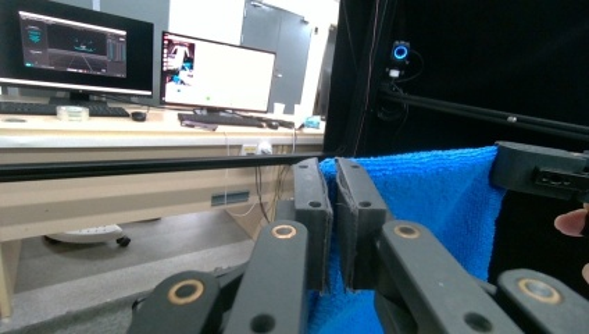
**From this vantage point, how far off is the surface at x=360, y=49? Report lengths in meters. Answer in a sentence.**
Seen from the camera, the surface at x=360, y=49 lies at a depth of 1.341 meters.

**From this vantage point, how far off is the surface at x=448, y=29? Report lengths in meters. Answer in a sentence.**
Seen from the camera, the surface at x=448, y=29 lies at a depth of 1.220 meters.

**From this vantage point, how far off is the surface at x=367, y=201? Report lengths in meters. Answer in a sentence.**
Seen from the camera, the surface at x=367, y=201 lies at a depth of 0.081 meters.

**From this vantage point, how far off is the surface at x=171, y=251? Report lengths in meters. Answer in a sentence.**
Seen from the camera, the surface at x=171, y=251 lies at a depth of 1.680 meters.

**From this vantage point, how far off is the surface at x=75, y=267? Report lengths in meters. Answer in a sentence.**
Seen from the camera, the surface at x=75, y=267 lies at a depth of 1.445 meters.

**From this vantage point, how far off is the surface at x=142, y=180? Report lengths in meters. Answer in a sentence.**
Seen from the camera, the surface at x=142, y=180 lies at a depth of 1.291 meters.

